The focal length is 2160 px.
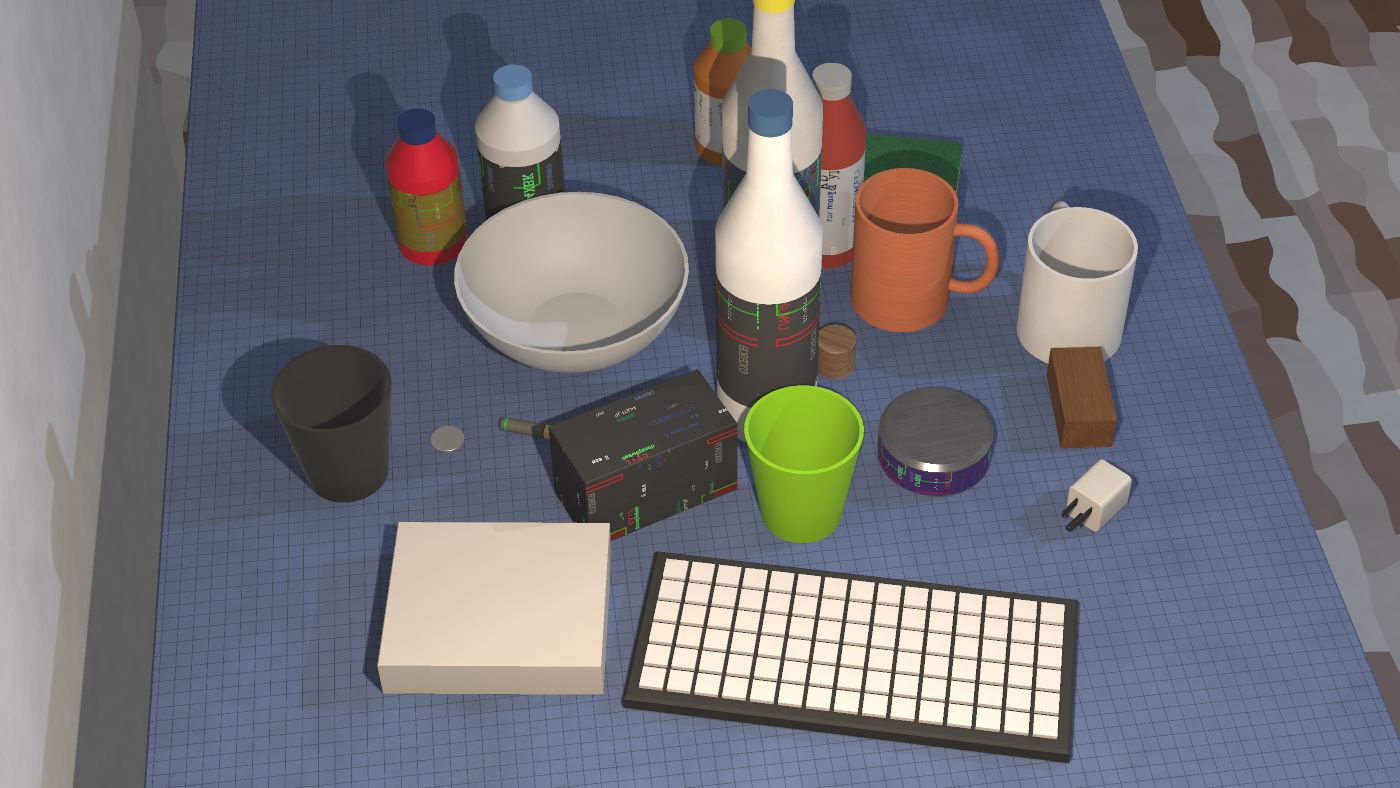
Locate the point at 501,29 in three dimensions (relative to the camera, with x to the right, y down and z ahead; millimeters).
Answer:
(-183, -336, 1991)

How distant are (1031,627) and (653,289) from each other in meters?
0.428

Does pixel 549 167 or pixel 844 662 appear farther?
pixel 549 167

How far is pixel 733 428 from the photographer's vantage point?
5.099ft

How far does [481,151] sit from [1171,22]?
1560 mm

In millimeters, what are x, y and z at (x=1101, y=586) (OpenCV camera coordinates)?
(286, 137, 1540)

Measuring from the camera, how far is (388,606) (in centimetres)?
149.3

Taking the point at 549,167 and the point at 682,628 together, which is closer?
the point at 682,628

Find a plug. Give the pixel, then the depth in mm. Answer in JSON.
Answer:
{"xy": [1097, 496], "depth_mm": 1555}

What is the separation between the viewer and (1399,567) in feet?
7.688

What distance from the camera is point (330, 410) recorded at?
5.307 ft

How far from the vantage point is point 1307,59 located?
2944 mm

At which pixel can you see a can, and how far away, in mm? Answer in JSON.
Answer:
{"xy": [935, 441], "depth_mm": 1589}

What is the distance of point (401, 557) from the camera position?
1.523 metres

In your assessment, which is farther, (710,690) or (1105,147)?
(1105,147)

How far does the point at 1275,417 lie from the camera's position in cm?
249.6

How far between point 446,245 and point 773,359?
34.1 centimetres

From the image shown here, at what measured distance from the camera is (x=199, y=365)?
1.702m

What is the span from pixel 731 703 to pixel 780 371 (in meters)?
0.258
